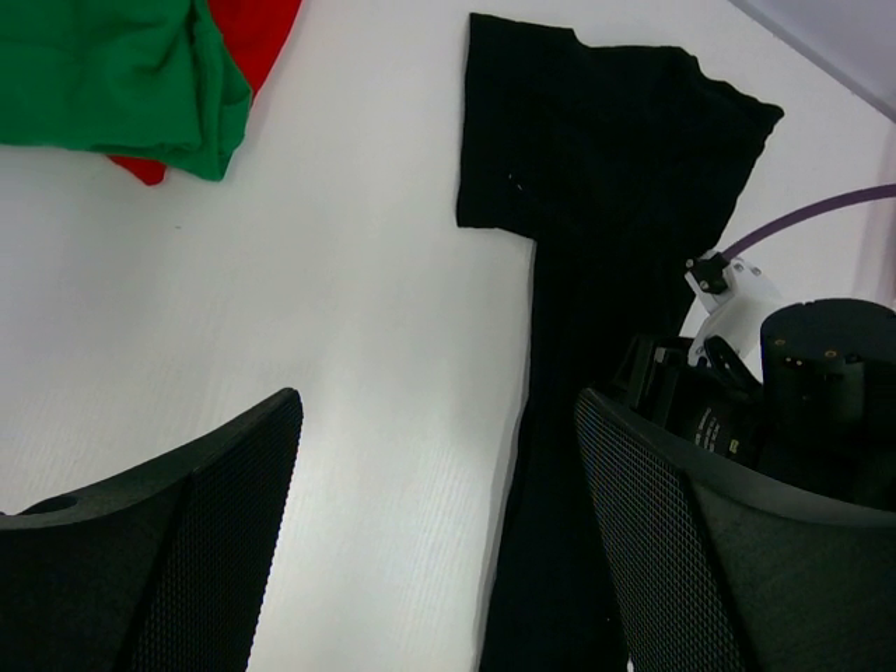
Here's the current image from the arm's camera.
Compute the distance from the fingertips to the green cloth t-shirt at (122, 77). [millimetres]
From the fingertips, the distance to the green cloth t-shirt at (122, 77) comes to 266 mm.
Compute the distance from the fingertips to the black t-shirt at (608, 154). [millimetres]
From the fingertips, the distance to the black t-shirt at (608, 154) comes to 378 mm.
